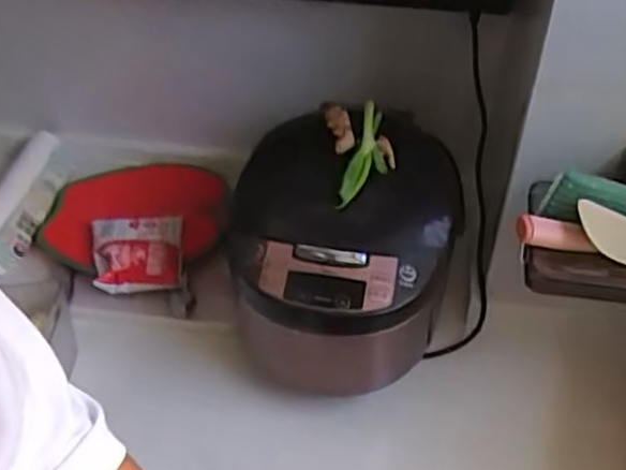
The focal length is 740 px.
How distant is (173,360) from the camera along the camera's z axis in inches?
36.42

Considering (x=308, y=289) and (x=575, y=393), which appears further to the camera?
(x=575, y=393)

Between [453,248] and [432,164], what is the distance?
0.109 meters

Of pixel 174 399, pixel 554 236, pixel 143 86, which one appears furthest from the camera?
pixel 143 86

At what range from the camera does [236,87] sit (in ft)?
3.671

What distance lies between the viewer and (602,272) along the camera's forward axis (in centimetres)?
74.8

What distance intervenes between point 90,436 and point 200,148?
0.827 metres

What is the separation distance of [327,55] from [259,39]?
0.336 ft

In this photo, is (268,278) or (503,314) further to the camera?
(503,314)

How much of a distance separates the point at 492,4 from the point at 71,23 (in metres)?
0.631

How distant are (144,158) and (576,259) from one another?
0.742 meters

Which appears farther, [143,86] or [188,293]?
[143,86]

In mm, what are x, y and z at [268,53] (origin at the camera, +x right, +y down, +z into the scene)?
(-64, -260, 1069)

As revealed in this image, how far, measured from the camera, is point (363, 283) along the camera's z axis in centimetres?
75.8

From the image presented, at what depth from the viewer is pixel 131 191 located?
1.145m

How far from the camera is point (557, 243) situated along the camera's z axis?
747mm

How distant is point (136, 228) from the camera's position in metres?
1.021

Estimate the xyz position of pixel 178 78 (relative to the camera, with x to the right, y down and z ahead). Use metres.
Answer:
(-0.206, -0.239, 1.151)

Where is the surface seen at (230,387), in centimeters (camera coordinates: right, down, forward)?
(-9.7, 18.2, 89.0)

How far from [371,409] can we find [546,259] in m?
0.269

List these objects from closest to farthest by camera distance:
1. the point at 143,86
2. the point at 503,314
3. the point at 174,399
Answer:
the point at 174,399 < the point at 503,314 < the point at 143,86

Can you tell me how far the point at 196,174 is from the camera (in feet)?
3.910

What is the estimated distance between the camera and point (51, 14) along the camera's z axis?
1150 millimetres
